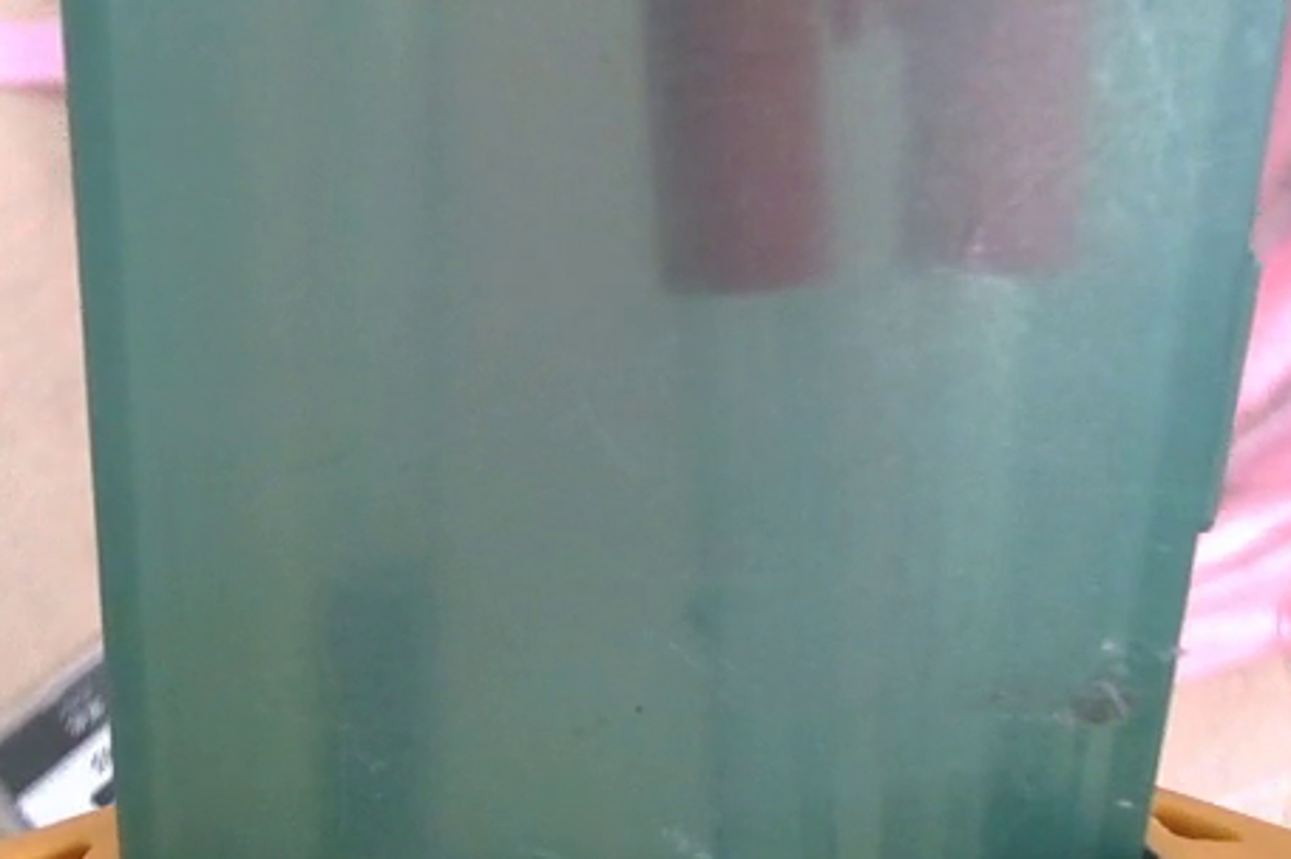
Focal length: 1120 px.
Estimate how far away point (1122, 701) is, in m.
0.063
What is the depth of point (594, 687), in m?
0.063
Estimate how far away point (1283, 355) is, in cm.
25.5
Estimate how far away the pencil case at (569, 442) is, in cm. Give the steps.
Actual size ~ 6.3 cm
Edge pixels: (92, 442), (1227, 442)
Apparent size = 1227 - 92 = 1135 px
Depth = focal length * actual size / apparent size = 1120 * 6.3 / 1135 = 6.2 cm
